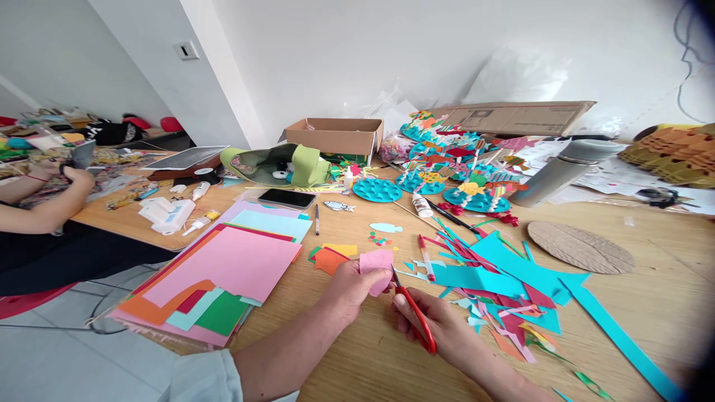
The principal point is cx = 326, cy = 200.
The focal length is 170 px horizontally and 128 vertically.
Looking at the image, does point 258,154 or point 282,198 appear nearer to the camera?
point 258,154

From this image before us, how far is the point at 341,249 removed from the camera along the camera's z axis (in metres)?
0.375

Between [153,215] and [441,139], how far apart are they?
0.900 m

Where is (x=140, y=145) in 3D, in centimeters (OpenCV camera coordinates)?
(-127.8, -49.8, 120.0)

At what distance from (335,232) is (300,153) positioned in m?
0.253

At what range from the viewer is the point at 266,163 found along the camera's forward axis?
0.628 metres

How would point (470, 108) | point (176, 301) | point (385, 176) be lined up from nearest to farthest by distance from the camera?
point (176, 301) < point (385, 176) < point (470, 108)

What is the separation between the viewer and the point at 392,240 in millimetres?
388

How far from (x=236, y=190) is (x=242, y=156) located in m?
0.202

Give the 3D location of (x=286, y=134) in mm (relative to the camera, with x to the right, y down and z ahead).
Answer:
(-148, -319, 640)

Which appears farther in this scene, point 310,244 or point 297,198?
point 297,198

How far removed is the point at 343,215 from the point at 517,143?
0.529 metres

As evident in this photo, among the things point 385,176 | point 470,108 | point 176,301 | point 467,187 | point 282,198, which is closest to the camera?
point 176,301

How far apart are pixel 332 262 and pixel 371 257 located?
0.101m

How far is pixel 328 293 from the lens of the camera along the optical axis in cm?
23.3

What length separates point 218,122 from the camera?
1.115 metres

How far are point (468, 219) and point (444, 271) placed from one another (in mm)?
203

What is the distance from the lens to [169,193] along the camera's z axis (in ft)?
2.029

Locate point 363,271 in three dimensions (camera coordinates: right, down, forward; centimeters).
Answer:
(5.7, 14.7, 27.0)

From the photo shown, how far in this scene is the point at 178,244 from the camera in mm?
421

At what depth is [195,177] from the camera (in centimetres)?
68.6

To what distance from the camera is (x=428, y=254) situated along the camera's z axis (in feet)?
1.158

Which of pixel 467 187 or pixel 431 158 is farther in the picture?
pixel 431 158
